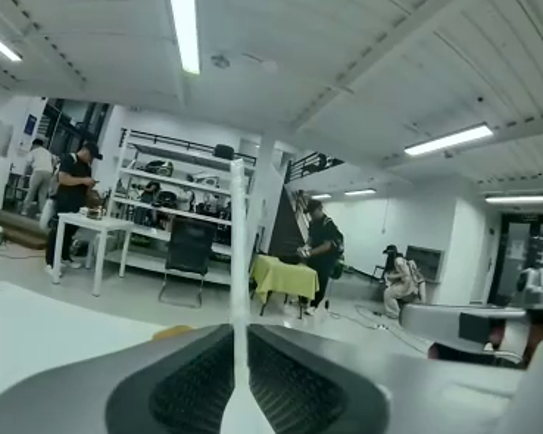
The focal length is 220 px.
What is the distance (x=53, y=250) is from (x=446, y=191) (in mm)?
6522

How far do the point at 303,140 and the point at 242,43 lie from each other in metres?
2.128

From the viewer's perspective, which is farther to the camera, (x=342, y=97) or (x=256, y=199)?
(x=256, y=199)

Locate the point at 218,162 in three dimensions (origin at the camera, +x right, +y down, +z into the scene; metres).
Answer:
(-0.739, -0.775, 3.010)

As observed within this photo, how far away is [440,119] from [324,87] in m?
1.668

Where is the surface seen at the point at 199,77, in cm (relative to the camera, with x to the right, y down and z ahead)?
(-95.9, -195.9, 267.7)

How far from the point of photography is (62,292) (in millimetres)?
1569

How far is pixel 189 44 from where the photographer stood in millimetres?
1613

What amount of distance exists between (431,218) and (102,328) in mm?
5434

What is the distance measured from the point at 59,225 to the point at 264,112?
3.287m

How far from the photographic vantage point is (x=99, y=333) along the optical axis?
369mm

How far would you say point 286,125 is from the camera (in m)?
3.763

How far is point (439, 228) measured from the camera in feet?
13.374

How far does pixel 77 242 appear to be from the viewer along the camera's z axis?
2.605 m

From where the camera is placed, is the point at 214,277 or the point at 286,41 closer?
the point at 286,41

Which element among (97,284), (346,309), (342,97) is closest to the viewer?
(97,284)

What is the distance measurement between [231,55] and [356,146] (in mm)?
2867

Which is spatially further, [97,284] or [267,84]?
[267,84]

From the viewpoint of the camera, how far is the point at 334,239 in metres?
2.985

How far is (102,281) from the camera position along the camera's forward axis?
6.956 ft

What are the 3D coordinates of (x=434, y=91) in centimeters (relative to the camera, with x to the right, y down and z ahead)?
(190.4, -142.0, 209.3)

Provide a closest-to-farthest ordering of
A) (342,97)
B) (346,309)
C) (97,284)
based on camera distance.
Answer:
(97,284) → (342,97) → (346,309)

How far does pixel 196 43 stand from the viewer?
1.593m
